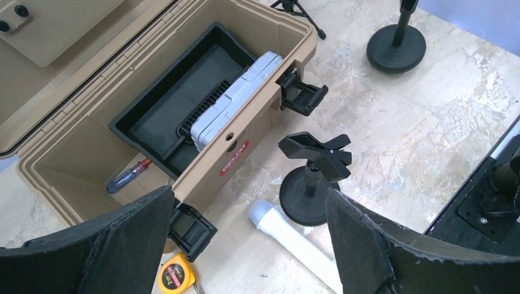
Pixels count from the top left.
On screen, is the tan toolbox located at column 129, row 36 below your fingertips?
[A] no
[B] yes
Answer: [A] no
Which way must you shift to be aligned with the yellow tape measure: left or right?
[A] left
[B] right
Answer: [A] left
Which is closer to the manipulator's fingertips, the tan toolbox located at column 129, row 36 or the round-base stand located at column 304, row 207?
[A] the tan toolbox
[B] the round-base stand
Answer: [B] the round-base stand
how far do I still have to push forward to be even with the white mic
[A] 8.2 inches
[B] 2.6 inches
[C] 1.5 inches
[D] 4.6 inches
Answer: [D] 4.6 inches
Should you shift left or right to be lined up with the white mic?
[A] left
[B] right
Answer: [B] right
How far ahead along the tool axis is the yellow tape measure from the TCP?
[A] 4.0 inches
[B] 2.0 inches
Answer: [B] 2.0 inches
